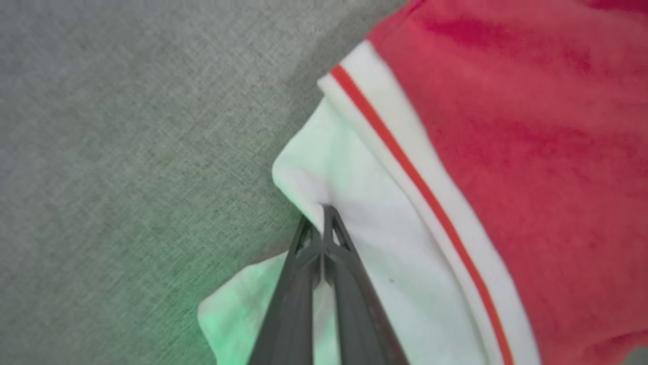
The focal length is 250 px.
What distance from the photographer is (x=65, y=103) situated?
9.9 centimetres

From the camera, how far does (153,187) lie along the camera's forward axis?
0.100 metres

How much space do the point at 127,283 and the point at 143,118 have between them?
0.068 meters

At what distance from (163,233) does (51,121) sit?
6.7 centimetres

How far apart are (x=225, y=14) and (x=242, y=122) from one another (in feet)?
0.147

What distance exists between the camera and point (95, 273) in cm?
10.1

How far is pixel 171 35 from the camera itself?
100 mm

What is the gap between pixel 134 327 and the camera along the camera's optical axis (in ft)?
0.336

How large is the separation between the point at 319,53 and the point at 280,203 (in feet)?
0.206

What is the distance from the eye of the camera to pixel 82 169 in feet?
0.327

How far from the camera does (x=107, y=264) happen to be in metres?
0.101

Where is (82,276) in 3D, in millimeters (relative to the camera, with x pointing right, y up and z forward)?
(-100, -42, 101)

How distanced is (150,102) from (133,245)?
0.059 metres

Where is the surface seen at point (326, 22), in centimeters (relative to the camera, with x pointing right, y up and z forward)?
(0.2, 6.2, 10.1)

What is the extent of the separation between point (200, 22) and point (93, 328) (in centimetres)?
13.7

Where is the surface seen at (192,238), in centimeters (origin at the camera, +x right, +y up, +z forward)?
(-5.2, -2.6, 10.1)

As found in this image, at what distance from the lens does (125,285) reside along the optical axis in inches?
3.99

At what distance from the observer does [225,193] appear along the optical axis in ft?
0.332
